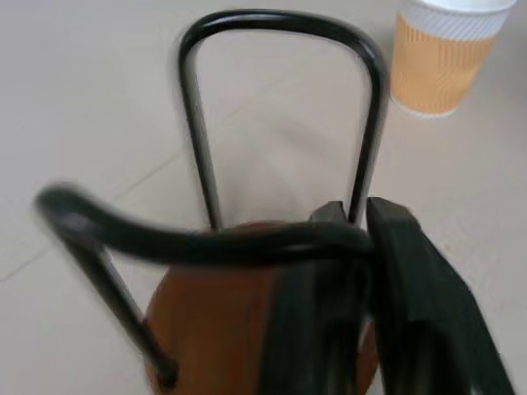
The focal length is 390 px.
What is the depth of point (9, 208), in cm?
22.8
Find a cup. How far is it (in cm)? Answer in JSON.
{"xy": [447, 59], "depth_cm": 24.6}
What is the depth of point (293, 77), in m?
0.319
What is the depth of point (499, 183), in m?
0.250
